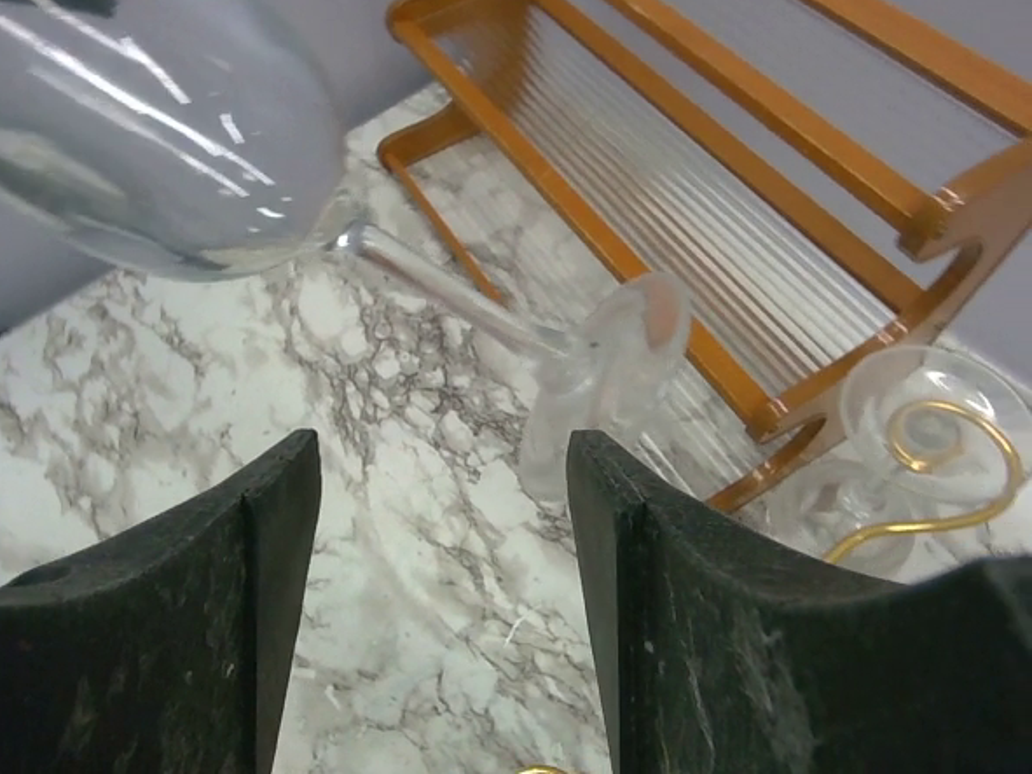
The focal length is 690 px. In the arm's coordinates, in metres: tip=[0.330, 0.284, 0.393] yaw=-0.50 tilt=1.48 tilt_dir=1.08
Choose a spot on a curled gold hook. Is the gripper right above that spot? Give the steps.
Curled gold hook: pixel (921, 463)
Spot straight below the gripper: (516, 700)
Offset right in the picture ≈ 0.168 m
Offset up in the picture ≈ 0.043 m
Picture right, in the arm's axes = (cos(yaw), sin(yaw)) = (cos(-0.50), sin(-0.50)) = (0.878, -0.479)
Picture up, in the arm's axes = (-sin(yaw), cos(yaw)) = (0.479, 0.878)
Move = offset right * picture right + offset up * picture up = 0.168 * (0.878, -0.479) + 0.043 * (0.479, 0.878) = (0.168, -0.043) m
Goal = tip + move = (0.330, 0.284) + (0.168, -0.043) = (0.498, 0.241) m
Distance to move = sqrt(0.168^2 + (-0.043)^2) = 0.173 m
Lined up (within 0.02 m)? 0.173 >= 0.02, so no
